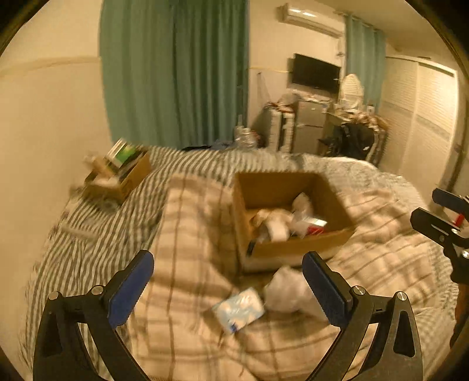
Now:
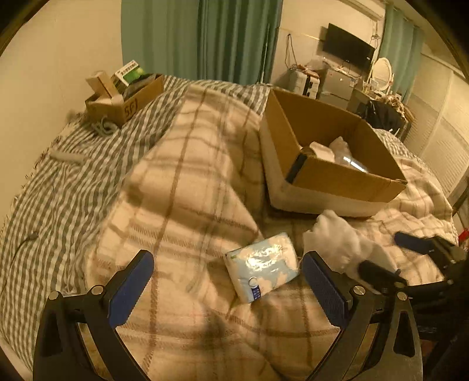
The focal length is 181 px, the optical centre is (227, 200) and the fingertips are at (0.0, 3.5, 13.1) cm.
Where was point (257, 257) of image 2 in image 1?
[232, 305]
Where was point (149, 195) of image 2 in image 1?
[158, 276]
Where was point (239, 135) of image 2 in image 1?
[215, 216]
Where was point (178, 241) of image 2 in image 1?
[181, 301]
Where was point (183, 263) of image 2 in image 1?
[186, 314]
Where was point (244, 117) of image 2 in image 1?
[218, 196]
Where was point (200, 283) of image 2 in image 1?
[198, 325]
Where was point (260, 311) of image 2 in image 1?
[241, 339]
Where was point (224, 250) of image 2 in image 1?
[211, 303]
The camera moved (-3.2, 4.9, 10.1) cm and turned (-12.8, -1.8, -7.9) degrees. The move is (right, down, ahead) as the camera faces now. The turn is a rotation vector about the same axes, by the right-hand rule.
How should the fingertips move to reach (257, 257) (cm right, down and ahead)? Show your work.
In image 1: (232, 305)
Lens distortion: too large to triangulate
Depth ≈ 16.2 cm
Right of the camera ≈ 2.8 cm
Down from the camera ≈ 5.3 cm
Offset = (right, down, depth) - fingertips = (2.8, 5.3, 16.2) - (0.0, 3.5, 13.1) = (2.8, 1.8, 3.1) cm
If I closed now, would that point be between the fingertips? no
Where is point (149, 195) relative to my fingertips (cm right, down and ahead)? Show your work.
In image 1: (158, 276)
Lens distortion: too large to triangulate
Depth ≈ 16.2 cm
Right of the camera ≈ -7.5 cm
Down from the camera ≈ -0.5 cm
Offset = (right, down, depth) - fingertips = (-7.5, -0.5, 16.2) - (0.0, 3.5, 13.1) = (-7.5, -4.0, 3.1) cm
If I closed now, would that point be between the fingertips? no
